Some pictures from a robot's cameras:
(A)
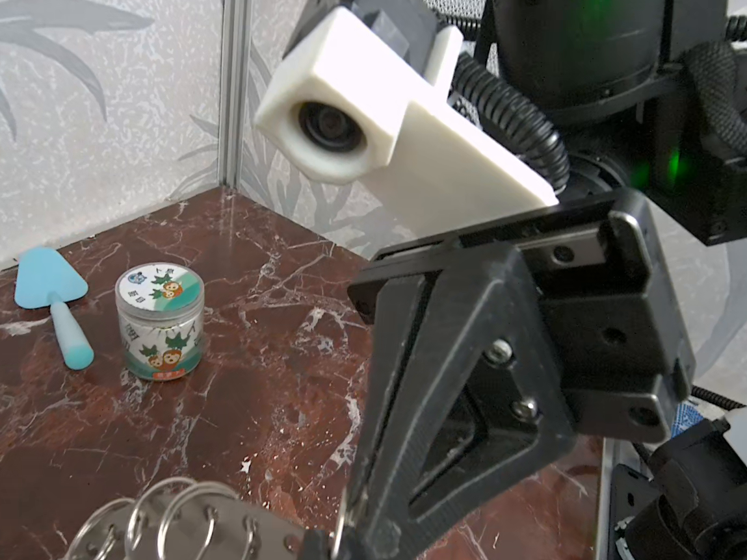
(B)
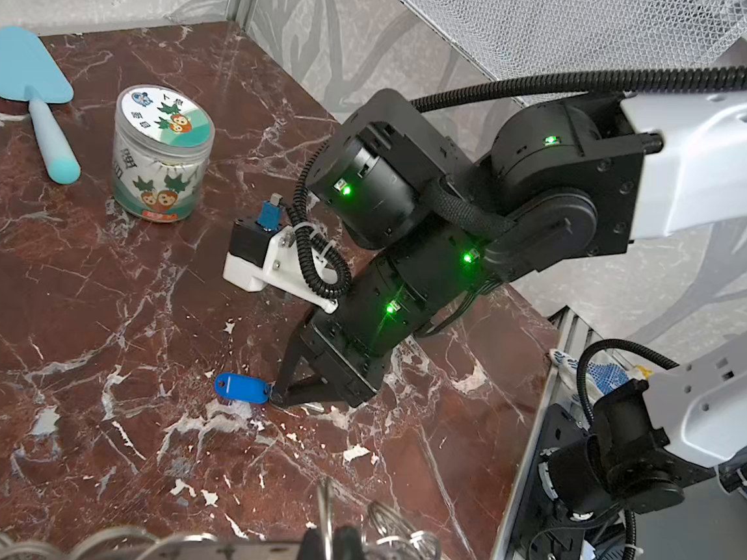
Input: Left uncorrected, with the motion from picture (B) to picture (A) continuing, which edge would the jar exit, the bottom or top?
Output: bottom
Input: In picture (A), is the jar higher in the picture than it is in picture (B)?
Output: no
